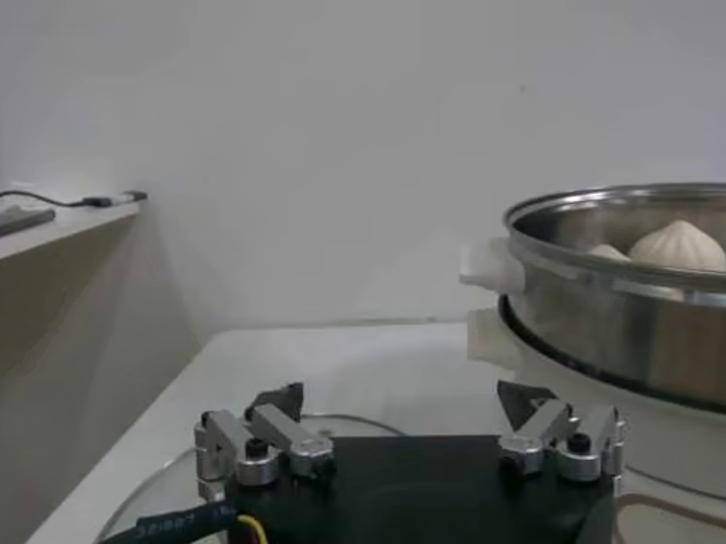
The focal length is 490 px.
From the point at (194, 386), how far is the point at (147, 478)? Report lengths in centimeters. Number only.
16.2
From the point at (343, 244), how far is the point at (689, 33)? Report lengths in centimeters. Number only.
51.2
From the point at (470, 401), how far is the point at (157, 367)? Report lengths in centimeters. Number only.
54.2
Is the point at (194, 386) farther from the camera than the point at (343, 244)?
nope
Depth order question: does the point at (470, 401) come after the point at (89, 252) going away from the camera?
nope
